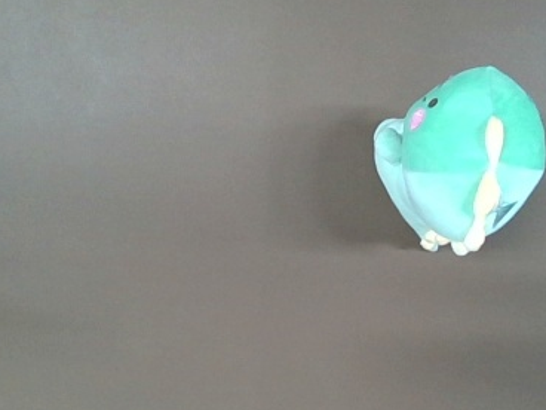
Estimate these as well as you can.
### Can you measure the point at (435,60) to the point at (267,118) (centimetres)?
17.2

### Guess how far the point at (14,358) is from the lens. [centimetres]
62.0

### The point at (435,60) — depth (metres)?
0.555

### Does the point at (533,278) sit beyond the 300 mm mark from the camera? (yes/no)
Yes.

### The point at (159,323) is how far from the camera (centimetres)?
60.3

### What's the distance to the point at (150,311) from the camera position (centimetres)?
60.2

